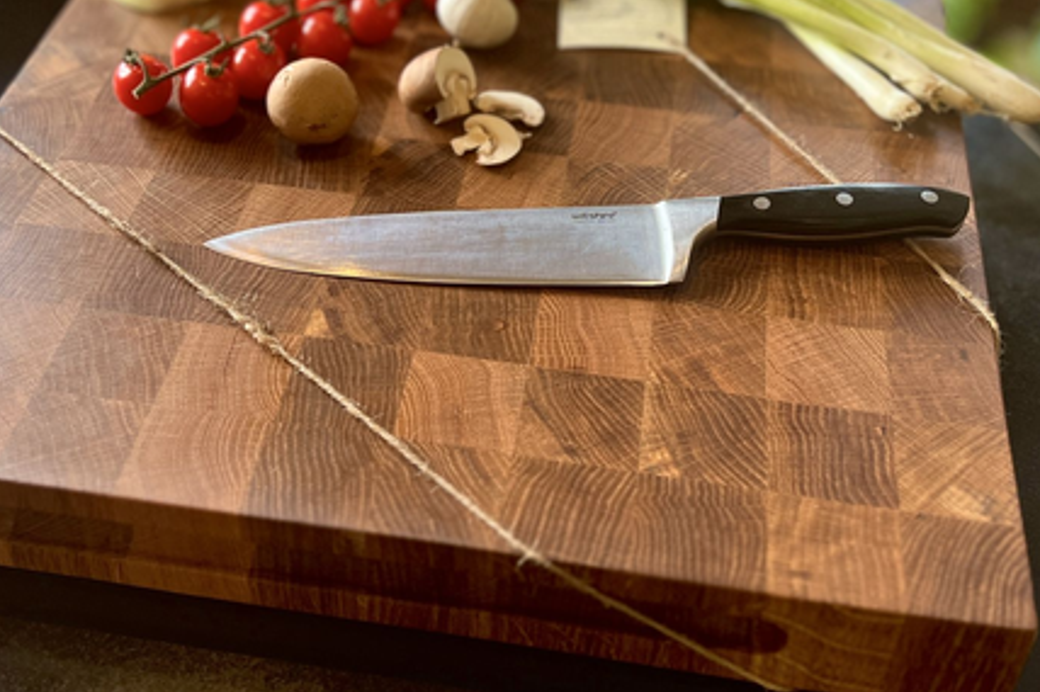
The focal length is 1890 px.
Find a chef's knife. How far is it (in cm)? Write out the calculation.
Location: (589, 234)
Endpoints: (217, 248), (968, 205)
Apparent size = √((968 − 217)² + (248 − 205)²) = 752 px
Actual size ≈ 34.6 cm
Distance from the camera = focal length × actual size / apparent size = 1890 × 34.6 / 752 = 87.0 cm
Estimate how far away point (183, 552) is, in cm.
79.9
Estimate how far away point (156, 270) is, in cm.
86.0
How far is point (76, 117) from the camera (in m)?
0.938
